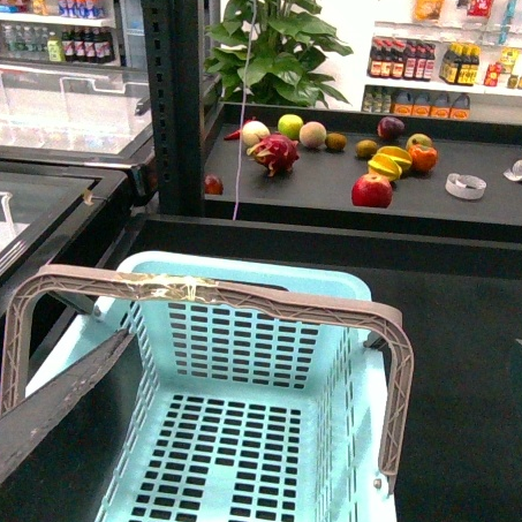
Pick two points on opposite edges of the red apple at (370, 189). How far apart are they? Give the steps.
Real size ≈ 9.4 cm
Edge pixels: (353, 188), (392, 191)
Size in the image = √((392 - 353)² + (191 - 188)²) = 39 px
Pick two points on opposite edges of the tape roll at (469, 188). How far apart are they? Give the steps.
Real size ≈ 10.5 cm
Edge pixels: (446, 182), (484, 191)
Size in the image = √((484 - 446)² + (191 - 182)²) = 39 px
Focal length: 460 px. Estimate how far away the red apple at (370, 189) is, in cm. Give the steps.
Depth = focal length · real size / size in the image = 460 · 9.4 / 39 = 110.9 cm
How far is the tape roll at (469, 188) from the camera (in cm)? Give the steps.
Depth = focal length · real size / size in the image = 460 · 10.5 / 39 = 123.8 cm
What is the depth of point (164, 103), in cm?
78.2
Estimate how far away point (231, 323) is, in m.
0.588
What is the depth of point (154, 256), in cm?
56.7
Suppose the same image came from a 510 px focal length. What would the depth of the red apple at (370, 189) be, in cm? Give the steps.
Depth = focal length · real size / size in the image = 510 · 9.4 / 39 = 122.9 cm
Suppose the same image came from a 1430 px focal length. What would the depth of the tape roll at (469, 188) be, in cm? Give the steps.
Depth = focal length · real size / size in the image = 1430 · 10.5 / 39 = 385.0 cm
